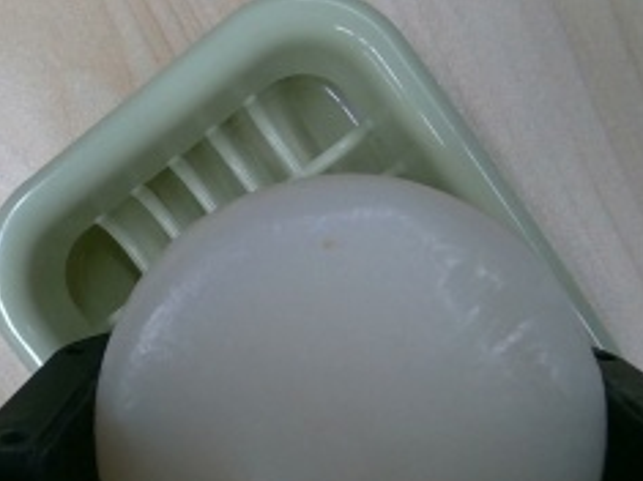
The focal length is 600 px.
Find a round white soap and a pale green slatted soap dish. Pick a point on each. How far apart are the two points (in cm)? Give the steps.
Round white soap: pixel (354, 400), depth ≈ 6.9 cm
Pale green slatted soap dish: pixel (302, 97), depth ≈ 10.9 cm
Difference across the image ≈ 5.1 cm
Depth difference = 10.9 - 6.9 = 4.0 cm
Straight-line distance = √(difference across the image² + depth difference²) = √(5.1² + 4.0²) = 6.5 cm
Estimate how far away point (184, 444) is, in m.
0.07
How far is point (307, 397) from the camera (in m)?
0.07
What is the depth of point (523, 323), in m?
0.07
